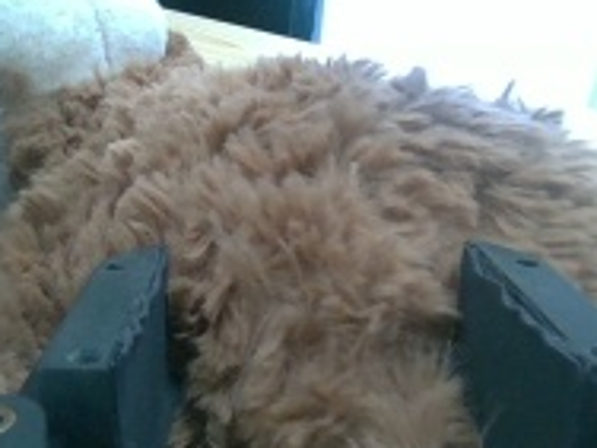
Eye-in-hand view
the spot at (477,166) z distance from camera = 4.5 in
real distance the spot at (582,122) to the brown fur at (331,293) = 13.6 in
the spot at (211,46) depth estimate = 18.7 in
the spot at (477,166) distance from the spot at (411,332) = 1.3 in
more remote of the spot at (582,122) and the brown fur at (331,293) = the spot at (582,122)
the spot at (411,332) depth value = 3.7 in
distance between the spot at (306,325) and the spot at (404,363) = 0.6 in
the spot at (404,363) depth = 3.7 in
